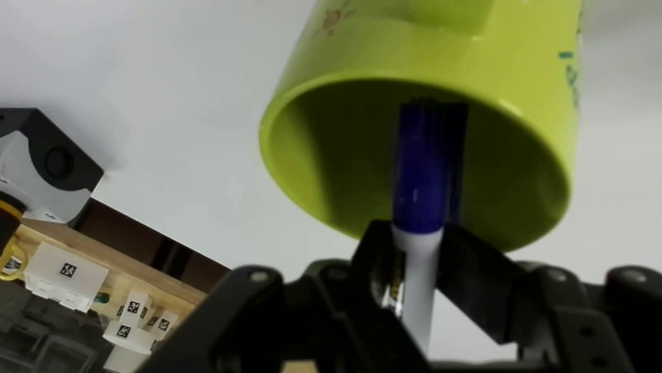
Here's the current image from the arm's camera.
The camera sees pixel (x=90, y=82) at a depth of 33.0 cm.
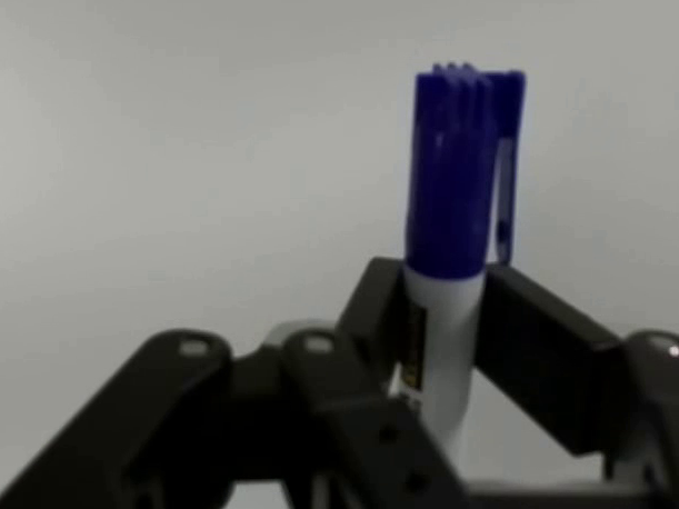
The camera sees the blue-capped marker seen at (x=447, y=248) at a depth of 14.9 cm.
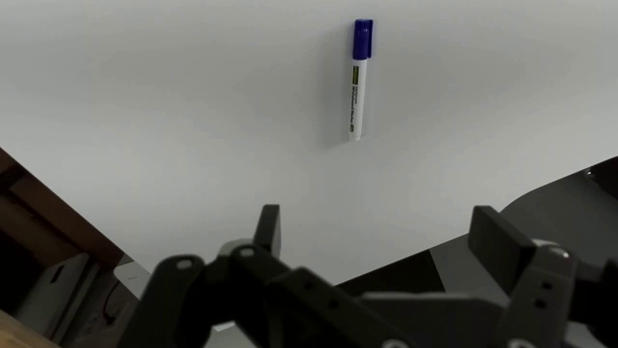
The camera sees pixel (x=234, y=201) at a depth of 48.5 cm.
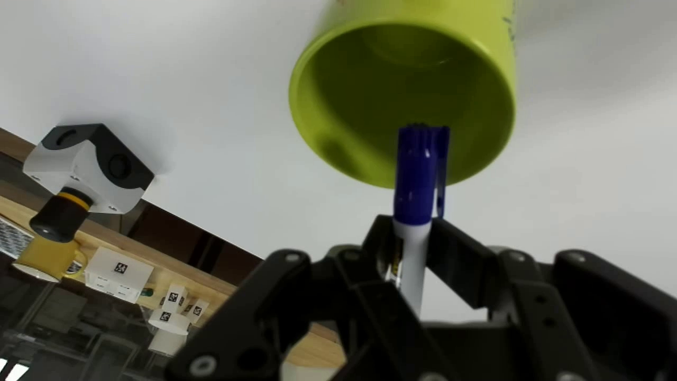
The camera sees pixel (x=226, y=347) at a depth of 8.6 cm.
